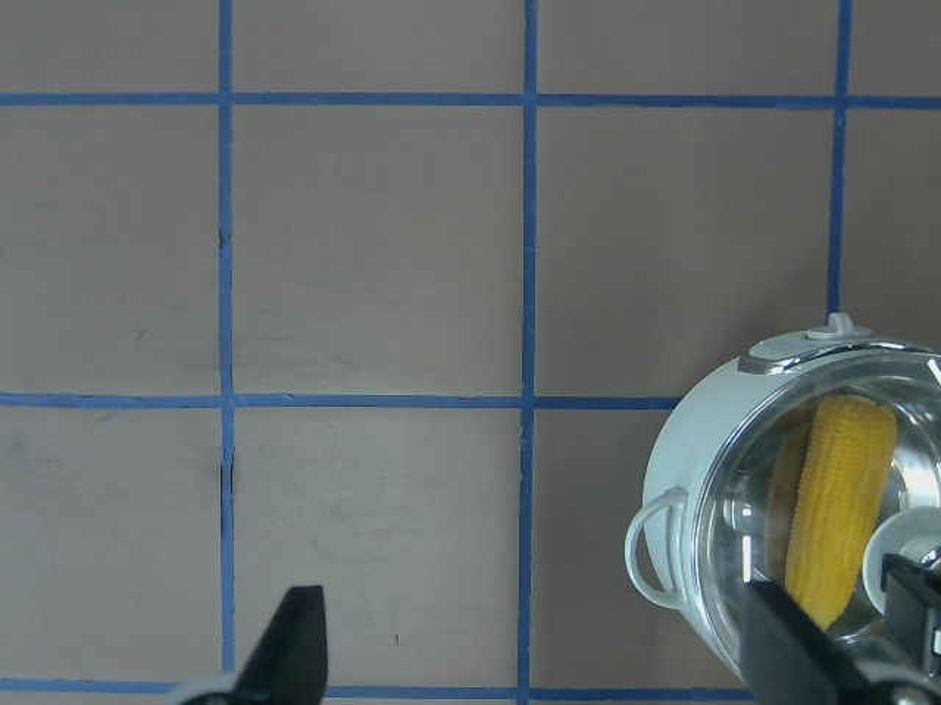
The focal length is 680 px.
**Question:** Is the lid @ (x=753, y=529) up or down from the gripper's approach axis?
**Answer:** down

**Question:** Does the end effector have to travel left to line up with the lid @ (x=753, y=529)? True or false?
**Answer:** false

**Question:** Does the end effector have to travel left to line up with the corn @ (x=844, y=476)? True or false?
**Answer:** false

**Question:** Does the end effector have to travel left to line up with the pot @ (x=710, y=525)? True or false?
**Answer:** false

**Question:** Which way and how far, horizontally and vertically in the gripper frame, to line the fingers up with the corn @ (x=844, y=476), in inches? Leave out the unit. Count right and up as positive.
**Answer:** [9.1, -2.1]

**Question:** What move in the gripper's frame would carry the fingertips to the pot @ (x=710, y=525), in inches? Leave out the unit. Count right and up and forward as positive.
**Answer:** [5.2, -2.9, 9.7]

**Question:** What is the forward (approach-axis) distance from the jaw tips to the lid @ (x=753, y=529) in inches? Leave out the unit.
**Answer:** 13.3

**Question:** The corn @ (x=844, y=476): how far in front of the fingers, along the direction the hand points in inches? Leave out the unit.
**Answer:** 11.2

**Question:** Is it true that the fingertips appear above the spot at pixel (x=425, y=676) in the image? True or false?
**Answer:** true

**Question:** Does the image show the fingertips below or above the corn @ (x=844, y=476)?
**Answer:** below

